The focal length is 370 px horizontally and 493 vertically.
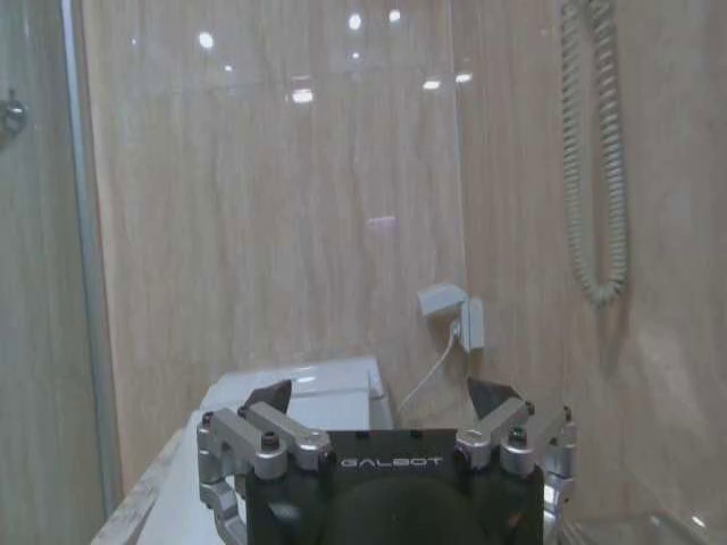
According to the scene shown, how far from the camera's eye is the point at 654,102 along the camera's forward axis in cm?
33.7

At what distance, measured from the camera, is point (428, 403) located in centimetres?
102.1

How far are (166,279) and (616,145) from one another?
41.03 inches

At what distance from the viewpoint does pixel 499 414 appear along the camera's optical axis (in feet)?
0.507

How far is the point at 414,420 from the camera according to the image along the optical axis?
102.0cm

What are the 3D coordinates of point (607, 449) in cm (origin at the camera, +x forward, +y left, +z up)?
(44.3, -29.5, -15.4)

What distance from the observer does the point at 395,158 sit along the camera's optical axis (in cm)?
100.8

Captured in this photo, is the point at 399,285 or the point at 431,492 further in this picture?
the point at 399,285

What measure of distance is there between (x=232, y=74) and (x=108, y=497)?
95.1 centimetres

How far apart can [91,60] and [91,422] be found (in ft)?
2.434

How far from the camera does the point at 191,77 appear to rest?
1.009 meters

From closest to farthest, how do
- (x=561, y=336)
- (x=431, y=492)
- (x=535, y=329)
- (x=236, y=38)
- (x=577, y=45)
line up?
(x=431, y=492), (x=577, y=45), (x=561, y=336), (x=535, y=329), (x=236, y=38)

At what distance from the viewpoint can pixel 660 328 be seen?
34.7 centimetres

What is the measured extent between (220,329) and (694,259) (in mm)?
997

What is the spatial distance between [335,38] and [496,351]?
73.8 centimetres

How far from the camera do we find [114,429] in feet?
3.417

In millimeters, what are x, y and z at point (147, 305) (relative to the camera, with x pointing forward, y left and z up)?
(1030, 604, -56)

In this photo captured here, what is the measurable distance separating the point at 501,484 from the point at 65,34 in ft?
4.230

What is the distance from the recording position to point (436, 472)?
13.5cm

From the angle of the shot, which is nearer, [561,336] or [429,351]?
[561,336]

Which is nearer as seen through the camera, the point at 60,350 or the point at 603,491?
the point at 603,491

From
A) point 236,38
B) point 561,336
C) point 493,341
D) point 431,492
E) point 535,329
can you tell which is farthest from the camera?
point 236,38

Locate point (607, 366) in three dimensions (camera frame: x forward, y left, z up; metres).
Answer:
(0.433, -0.287, -0.077)
